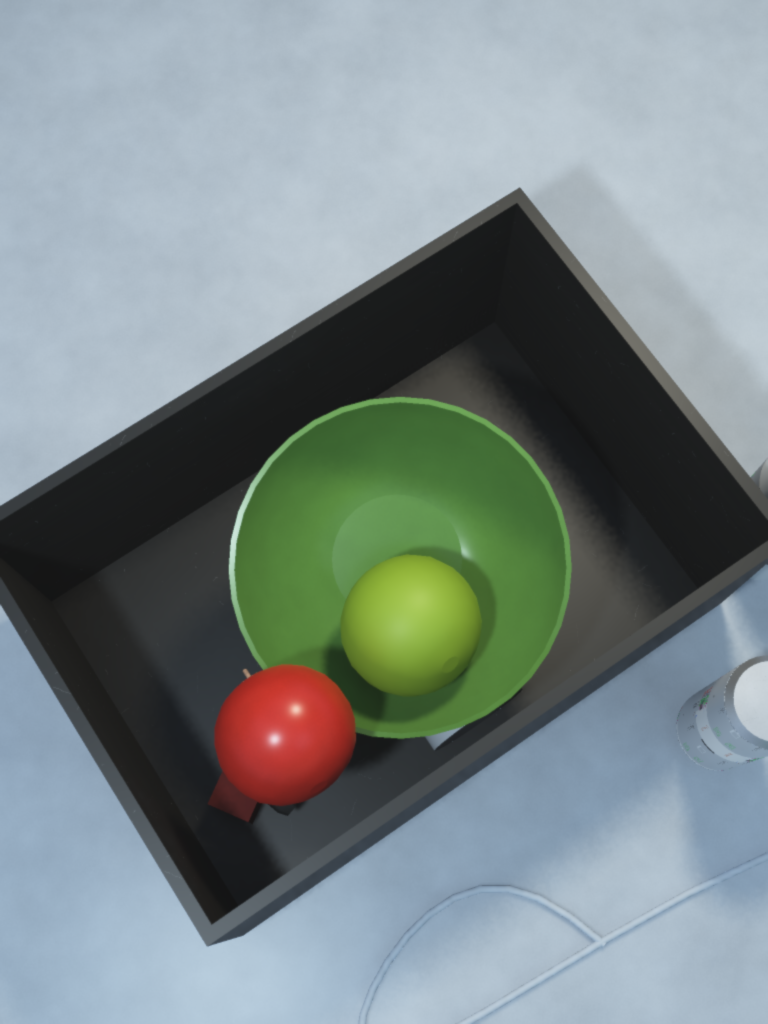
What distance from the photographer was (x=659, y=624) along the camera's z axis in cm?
69.4

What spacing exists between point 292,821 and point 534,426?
314 mm

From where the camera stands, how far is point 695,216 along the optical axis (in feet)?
3.126

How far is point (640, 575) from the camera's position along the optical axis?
87.3cm

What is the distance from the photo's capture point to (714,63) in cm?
99.0

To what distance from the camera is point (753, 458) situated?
2.952 ft

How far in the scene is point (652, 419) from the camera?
2.536ft

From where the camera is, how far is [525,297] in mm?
844

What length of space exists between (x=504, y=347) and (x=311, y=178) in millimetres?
196

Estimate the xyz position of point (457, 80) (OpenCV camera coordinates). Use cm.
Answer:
(5.6, -32.9, 98.6)

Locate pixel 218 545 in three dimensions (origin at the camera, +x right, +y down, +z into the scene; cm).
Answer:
(-11.2, 2.3, 88.0)

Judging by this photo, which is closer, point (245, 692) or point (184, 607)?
point (245, 692)

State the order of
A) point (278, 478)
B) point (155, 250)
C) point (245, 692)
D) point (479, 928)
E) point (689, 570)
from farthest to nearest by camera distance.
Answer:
1. point (155, 250)
2. point (689, 570)
3. point (479, 928)
4. point (278, 478)
5. point (245, 692)

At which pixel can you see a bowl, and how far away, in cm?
(385, 509), 78.7 cm

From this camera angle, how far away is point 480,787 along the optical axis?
0.837m

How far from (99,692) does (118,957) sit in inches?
6.52

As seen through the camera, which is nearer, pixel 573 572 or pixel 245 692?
pixel 245 692

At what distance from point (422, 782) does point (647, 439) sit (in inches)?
10.46
